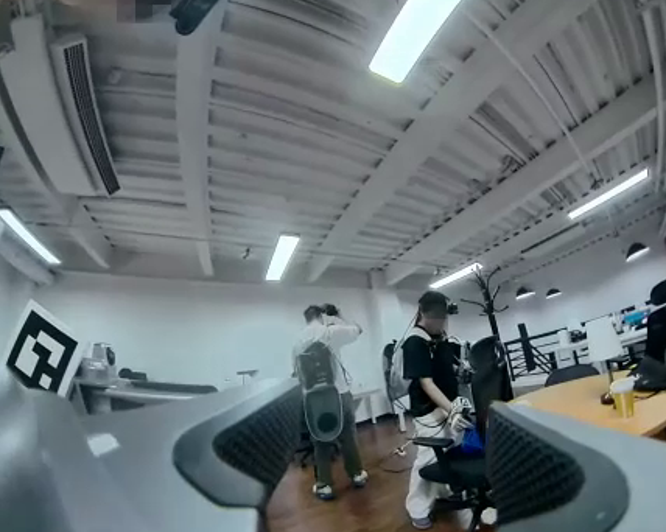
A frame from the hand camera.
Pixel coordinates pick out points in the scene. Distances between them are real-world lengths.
From the point at 436,433 to the point at 461,148 it is 247 centimetres.
Of the point at 243,154 and the point at 341,199, the one nearer the lens is the point at 243,154.
Of the point at 283,218 and the point at 226,147, the one sitting further away is the point at 283,218.
The distance of the point at 226,147 from the point at 243,154 is about 16 centimetres.
In this photo, of the point at 436,433 and the point at 506,105, the more distant one is the point at 506,105.
The camera depth at the point at 461,148 is 197 centimetres.
The segment joining the point at 341,199 and the point at 283,218 has a length of 77 centimetres.
